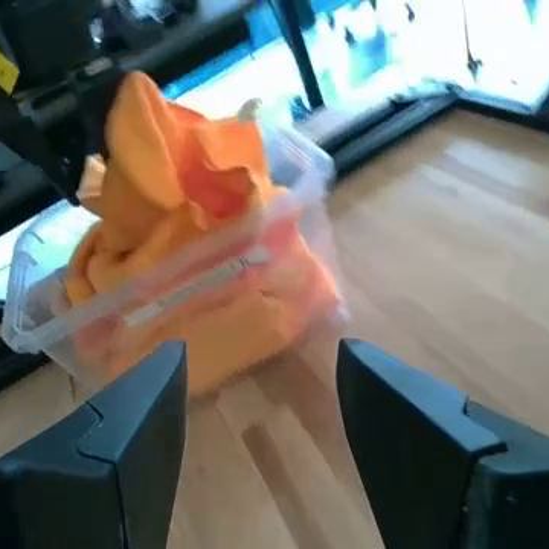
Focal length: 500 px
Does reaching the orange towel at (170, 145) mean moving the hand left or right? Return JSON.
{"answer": "left"}
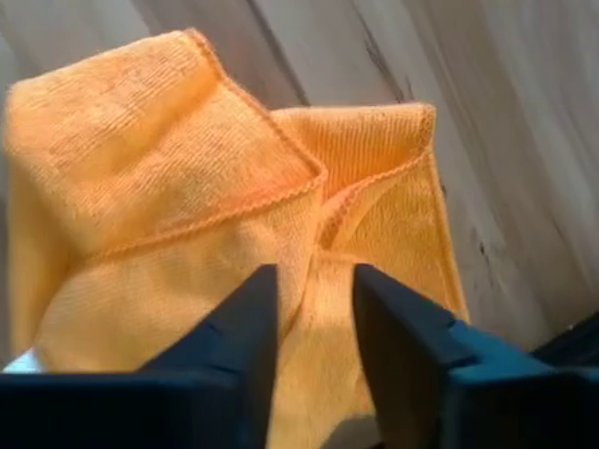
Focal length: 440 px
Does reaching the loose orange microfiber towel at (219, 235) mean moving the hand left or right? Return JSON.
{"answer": "left"}
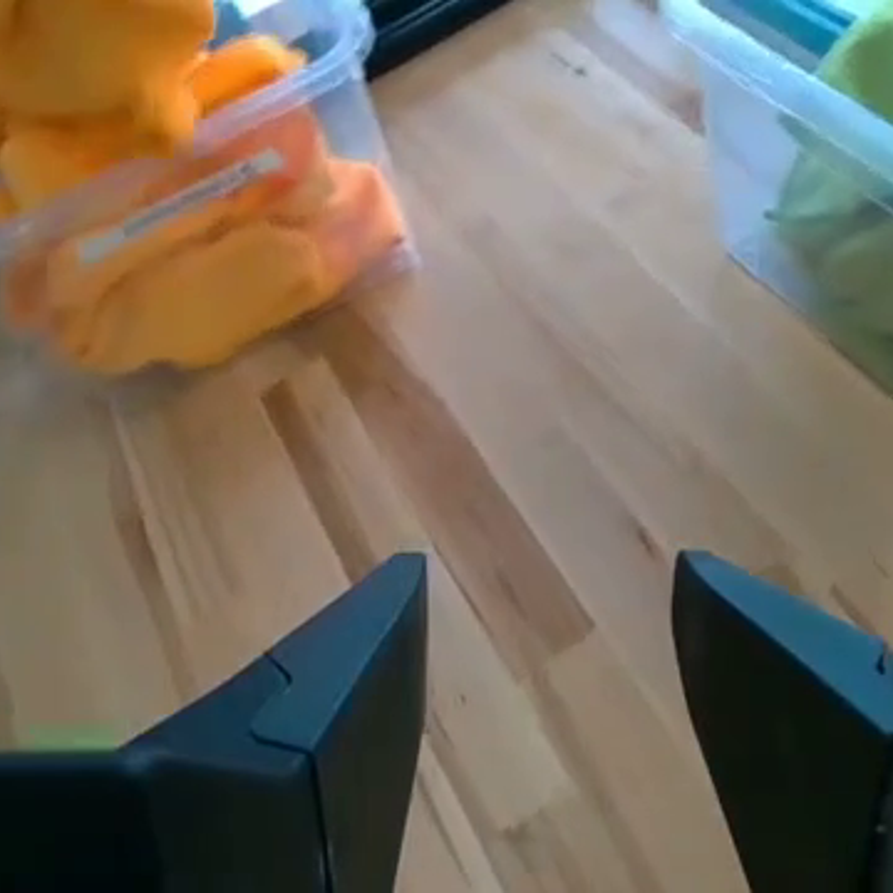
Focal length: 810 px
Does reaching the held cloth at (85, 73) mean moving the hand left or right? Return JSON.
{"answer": "left"}
